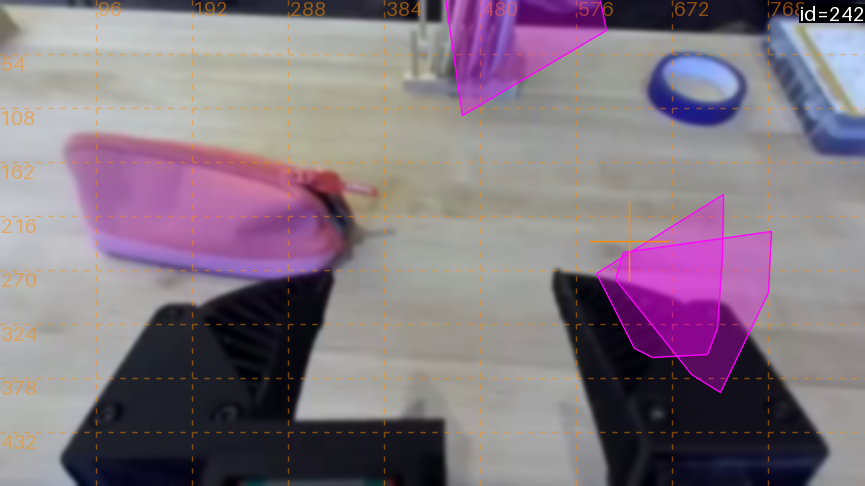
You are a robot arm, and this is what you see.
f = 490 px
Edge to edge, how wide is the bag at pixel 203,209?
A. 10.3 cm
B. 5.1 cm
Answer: A
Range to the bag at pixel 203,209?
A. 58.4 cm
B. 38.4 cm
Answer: B
